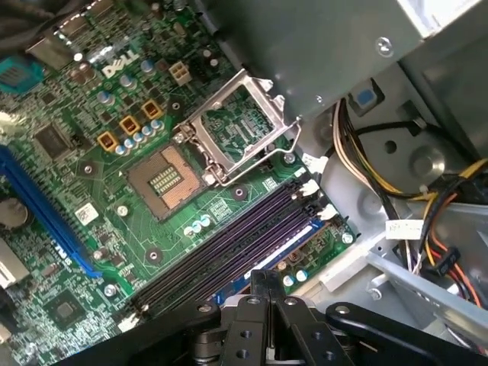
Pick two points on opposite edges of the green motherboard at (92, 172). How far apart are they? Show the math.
Actual size ≈ 15.5 cm
Edge pixels: (23, 95), (174, 264)
Apparent size = √((174 - 23)² + (264 - 95)²) = 227 px
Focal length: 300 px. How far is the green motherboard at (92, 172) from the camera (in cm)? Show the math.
Distance from the camera = focal length · actual size / apparent size = 300 · 15.5 / 227 = 20.5 cm
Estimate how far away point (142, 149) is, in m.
0.209
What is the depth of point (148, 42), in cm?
20.7
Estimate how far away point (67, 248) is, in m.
0.197
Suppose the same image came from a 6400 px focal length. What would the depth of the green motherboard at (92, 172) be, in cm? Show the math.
Distance from the camera = focal length · actual size / apparent size = 6400 · 15.5 / 227 = 437.0 cm
